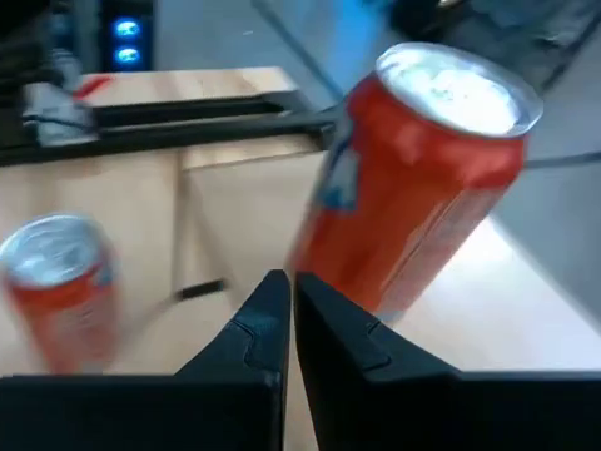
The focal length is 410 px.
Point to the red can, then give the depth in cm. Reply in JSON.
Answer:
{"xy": [427, 188], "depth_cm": 13.6}

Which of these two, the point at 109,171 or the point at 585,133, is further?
the point at 585,133

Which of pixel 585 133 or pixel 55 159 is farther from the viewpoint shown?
pixel 585 133

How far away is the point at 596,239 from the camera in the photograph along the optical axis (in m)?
2.02

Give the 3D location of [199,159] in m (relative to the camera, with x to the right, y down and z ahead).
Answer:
(-0.126, -0.082, 0.496)

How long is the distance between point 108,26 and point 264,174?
1.71m

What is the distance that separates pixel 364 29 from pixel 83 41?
2.47m

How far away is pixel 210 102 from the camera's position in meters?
0.55

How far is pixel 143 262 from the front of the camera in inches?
14.79

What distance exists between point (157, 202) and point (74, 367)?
203 millimetres

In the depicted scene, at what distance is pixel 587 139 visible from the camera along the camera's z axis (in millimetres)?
2723

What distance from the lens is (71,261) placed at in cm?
22.3

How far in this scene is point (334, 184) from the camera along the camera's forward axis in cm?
16.0

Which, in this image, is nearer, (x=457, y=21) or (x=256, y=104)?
(x=256, y=104)

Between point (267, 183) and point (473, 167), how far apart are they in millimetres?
160

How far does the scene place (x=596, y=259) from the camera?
1916mm

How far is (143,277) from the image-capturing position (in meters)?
0.36

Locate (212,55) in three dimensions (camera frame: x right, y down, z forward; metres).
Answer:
(-0.541, -1.035, 2.425)
